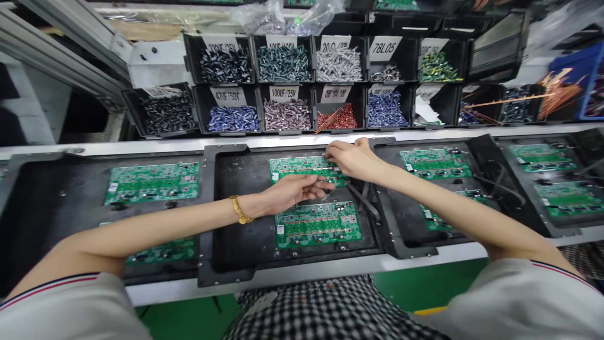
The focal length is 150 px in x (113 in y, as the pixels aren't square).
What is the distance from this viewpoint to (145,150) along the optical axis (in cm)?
30.1

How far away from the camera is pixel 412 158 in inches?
13.76

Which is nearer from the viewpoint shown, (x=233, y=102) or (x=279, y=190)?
(x=279, y=190)

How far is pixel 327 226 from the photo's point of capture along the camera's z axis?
0.945ft

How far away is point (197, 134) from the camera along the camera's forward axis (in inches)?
12.89

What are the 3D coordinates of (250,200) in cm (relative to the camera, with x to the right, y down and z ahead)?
(-6.7, 5.4, 20.1)

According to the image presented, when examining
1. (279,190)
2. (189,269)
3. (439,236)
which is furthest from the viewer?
(439,236)

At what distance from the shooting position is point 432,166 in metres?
0.35

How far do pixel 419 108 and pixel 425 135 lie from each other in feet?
0.31

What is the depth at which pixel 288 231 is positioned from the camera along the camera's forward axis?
28.2 cm

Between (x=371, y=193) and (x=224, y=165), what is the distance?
0.31m

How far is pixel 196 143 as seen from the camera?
320 mm

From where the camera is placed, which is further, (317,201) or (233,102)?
(233,102)

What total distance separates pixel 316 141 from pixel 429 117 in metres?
0.31

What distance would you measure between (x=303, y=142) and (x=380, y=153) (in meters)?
0.19

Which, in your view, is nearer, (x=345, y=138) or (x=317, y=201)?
(x=317, y=201)

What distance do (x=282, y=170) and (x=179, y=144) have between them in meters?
0.23

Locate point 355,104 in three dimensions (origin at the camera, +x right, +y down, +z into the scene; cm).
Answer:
(13.6, -21.6, 36.3)

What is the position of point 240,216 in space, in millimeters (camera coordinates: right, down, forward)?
(-80, 82, 200)

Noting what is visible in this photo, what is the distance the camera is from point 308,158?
0.33 meters

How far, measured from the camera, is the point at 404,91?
0.36 m

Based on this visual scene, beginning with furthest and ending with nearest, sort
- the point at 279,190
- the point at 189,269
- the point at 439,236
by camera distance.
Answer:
the point at 439,236 > the point at 189,269 > the point at 279,190

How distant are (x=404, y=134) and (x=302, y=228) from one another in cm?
37.5
